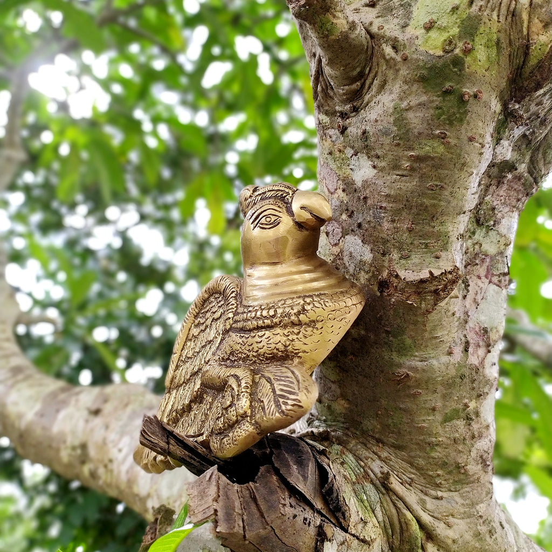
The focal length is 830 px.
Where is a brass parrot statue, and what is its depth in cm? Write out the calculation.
Location: (257, 330)
Edges: (171, 467), (322, 196)
Apparent size = √((322 − 171)² + (467 − 196)²) = 310 px
Actual size ≈ 14.5 cm
Depth = focal length × actual size ÷ apparent size = 830 × 14.5 ÷ 310 = 38.8 cm
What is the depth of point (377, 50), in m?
0.388
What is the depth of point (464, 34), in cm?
37.9
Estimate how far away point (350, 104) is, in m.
0.405
